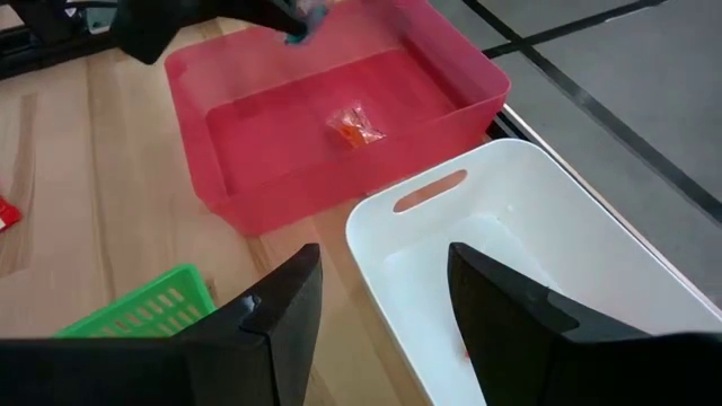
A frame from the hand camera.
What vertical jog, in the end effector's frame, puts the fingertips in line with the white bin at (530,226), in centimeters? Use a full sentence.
The up/down offset of the white bin at (530,226) from the tool axis, in gripper coordinates, is 5.5 cm down.
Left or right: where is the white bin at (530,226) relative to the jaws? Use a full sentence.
In the photo, the white bin at (530,226) is found to the right of the gripper.
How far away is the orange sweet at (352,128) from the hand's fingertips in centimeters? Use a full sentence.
From the end effector fingertips to the orange sweet at (352,128) it is 24.7 cm.
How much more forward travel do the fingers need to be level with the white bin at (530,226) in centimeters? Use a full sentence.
The remaining forward travel before the fingers are even with the white bin at (530,226) is 14.8 cm.
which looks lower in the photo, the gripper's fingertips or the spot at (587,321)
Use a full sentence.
The spot at (587,321) is lower in the photo.
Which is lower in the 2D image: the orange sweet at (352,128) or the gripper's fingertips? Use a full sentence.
The gripper's fingertips are lower in the 2D image.
